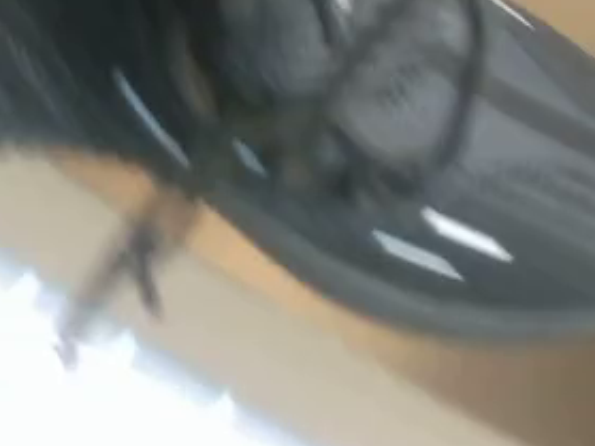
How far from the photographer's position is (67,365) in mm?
512

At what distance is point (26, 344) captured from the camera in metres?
0.512

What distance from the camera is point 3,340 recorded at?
511 millimetres

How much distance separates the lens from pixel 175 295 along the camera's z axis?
45.6cm

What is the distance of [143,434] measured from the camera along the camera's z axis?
0.507 metres

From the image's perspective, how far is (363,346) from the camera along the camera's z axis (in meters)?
0.407

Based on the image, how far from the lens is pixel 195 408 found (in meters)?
0.514

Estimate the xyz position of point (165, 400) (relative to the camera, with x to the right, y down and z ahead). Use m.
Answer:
(-0.053, 0.071, 0.513)

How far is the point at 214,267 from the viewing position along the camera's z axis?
1.341ft

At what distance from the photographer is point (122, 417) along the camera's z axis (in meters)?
0.508
